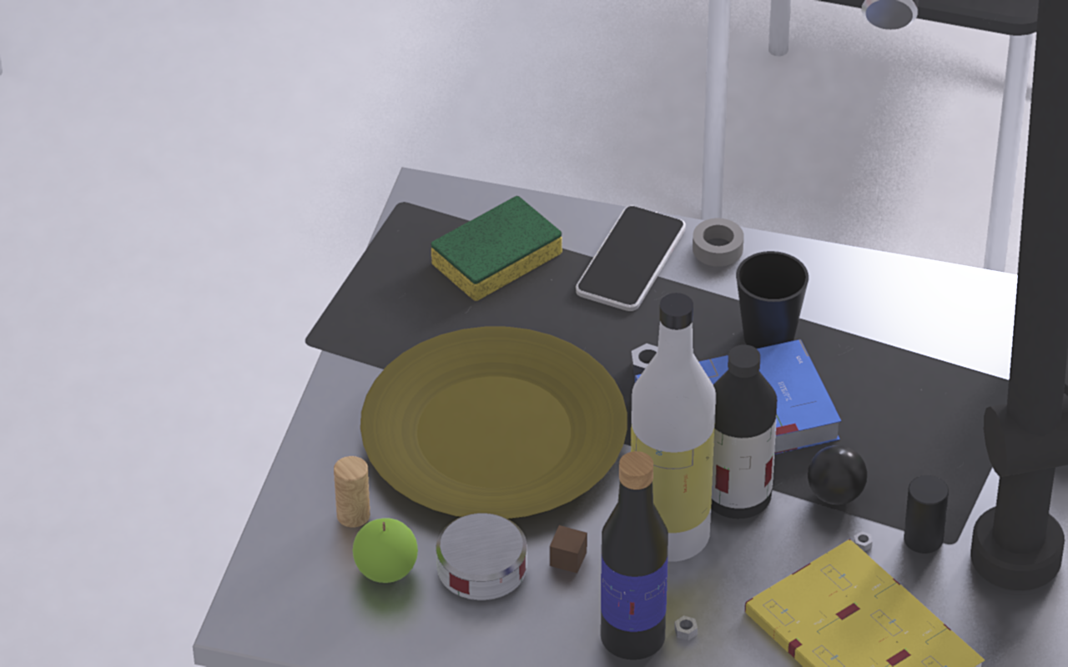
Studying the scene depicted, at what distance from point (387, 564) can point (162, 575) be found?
3.516 ft

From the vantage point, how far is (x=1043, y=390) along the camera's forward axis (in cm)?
317.4

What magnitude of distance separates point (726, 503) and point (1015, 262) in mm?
1421

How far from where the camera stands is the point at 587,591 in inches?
131.28

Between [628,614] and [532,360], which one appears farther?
[532,360]

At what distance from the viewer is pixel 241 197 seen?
4807 millimetres

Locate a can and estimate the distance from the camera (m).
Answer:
(481,556), 3.319 m

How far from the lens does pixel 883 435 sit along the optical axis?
3474 mm

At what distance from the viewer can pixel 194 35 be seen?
5.05 m

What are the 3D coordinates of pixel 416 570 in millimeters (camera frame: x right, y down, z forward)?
(-110, 223, 3354)

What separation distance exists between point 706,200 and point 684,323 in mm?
1547

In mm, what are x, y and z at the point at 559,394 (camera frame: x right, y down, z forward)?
(25, 60, 3508)

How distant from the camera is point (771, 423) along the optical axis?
10.908 feet

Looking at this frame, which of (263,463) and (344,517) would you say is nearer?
(344,517)

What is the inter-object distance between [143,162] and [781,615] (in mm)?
1807

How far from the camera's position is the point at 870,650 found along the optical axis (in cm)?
326.4

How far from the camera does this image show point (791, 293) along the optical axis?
3552mm

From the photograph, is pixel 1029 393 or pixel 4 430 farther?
pixel 4 430
